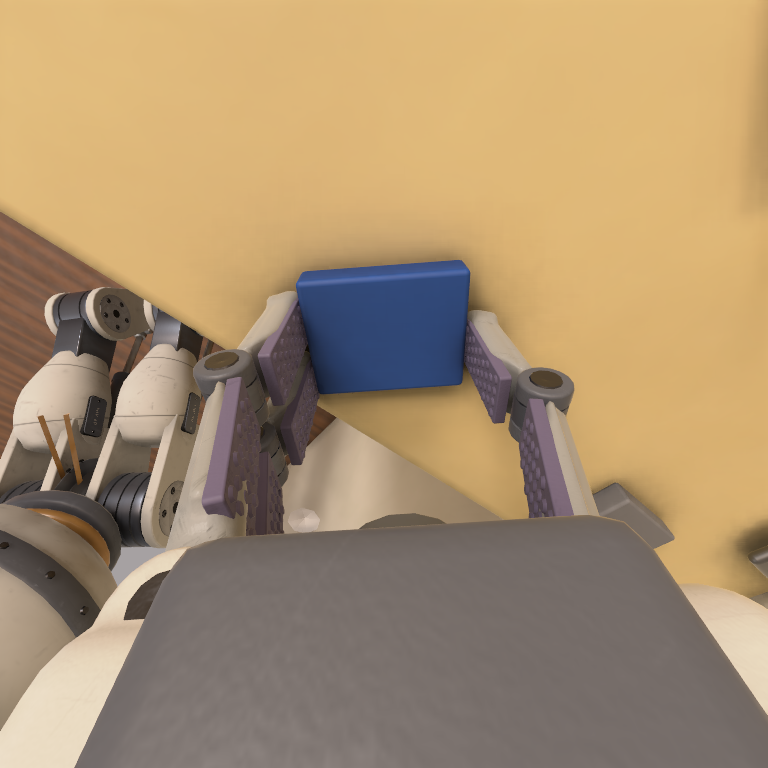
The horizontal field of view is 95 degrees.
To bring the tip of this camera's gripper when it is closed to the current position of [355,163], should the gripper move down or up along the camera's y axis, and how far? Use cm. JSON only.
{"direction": "up", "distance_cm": 6.0}

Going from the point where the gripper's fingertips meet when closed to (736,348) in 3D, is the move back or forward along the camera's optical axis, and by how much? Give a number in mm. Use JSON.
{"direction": "forward", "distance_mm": 22}

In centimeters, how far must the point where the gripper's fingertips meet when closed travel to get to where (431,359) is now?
1.8

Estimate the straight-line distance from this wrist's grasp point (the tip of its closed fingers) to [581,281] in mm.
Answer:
80

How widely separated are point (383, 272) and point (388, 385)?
0.045 metres

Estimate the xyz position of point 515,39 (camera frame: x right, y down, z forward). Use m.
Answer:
(0.036, -0.094, 0.096)

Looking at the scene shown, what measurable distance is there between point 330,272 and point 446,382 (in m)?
0.062

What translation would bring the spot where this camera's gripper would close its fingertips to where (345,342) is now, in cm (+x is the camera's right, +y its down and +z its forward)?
(-1.6, -0.6, -0.1)

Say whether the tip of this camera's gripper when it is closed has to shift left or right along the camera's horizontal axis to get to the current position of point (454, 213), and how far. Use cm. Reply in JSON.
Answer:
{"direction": "right", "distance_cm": 2.3}

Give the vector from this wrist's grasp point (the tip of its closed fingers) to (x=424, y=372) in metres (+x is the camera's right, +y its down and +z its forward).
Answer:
(0.015, 0.005, 0.008)

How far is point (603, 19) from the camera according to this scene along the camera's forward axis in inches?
3.70

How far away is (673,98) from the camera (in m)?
0.104

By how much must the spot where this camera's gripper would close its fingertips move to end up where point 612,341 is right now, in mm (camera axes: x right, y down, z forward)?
(96, -8, 18)

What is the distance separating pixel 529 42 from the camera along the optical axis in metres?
0.096

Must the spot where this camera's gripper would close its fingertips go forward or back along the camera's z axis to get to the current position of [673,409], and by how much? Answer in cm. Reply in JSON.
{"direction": "forward", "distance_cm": 4.1}

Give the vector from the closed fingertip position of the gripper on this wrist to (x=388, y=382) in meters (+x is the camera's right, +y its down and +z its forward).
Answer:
(0.000, 0.009, 0.010)

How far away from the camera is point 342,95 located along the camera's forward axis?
0.102 metres

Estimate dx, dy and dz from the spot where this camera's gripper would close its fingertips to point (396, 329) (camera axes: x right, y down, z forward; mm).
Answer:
(3, -10, -3)

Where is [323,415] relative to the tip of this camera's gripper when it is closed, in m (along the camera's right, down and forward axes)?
(-0.222, 0.124, 1.147)

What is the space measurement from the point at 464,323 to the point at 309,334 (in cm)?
5.7
